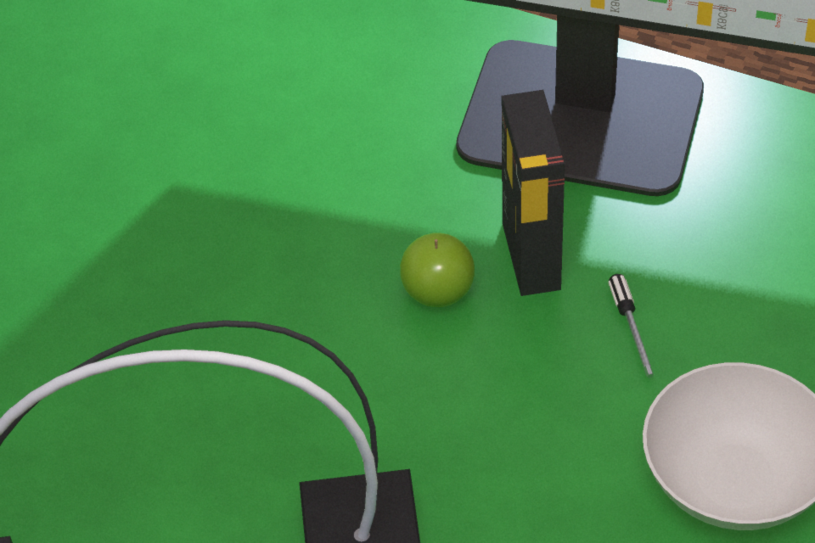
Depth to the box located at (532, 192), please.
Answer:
1.74 m
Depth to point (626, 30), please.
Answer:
2.97 m
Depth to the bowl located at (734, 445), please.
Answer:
1.73 m
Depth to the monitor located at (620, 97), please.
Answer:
1.99 m
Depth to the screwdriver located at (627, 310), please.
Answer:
1.82 m
